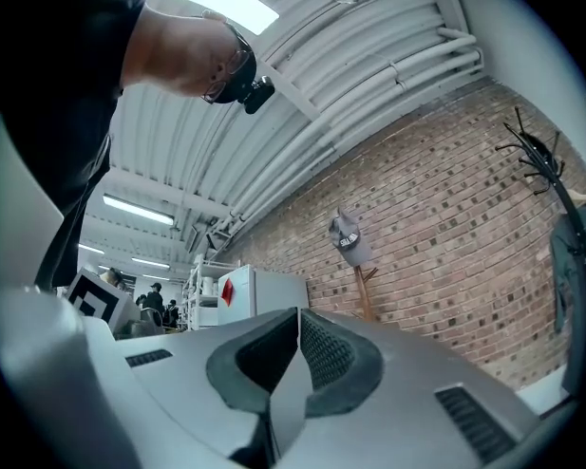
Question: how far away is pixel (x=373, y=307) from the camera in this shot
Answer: 78.2 cm

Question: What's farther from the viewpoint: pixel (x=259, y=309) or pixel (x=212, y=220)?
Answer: pixel (x=212, y=220)

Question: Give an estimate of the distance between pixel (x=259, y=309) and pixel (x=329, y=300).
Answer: 54.7 cm

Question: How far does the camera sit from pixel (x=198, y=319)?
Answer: 144.0 cm

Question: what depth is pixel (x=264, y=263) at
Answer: 176.4 cm

